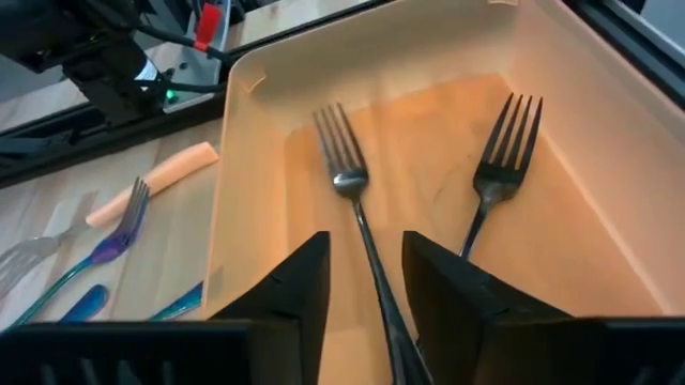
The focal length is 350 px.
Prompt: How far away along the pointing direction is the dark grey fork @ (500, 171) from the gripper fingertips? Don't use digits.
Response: Nine centimetres.

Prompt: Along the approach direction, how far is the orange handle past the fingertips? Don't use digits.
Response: Seventeen centimetres.

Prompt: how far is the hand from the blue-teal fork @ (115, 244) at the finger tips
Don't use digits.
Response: Twenty-three centimetres.

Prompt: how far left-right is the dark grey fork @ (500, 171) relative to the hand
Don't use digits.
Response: Right eight centimetres.

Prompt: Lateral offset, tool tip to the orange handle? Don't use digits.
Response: Left twelve centimetres.

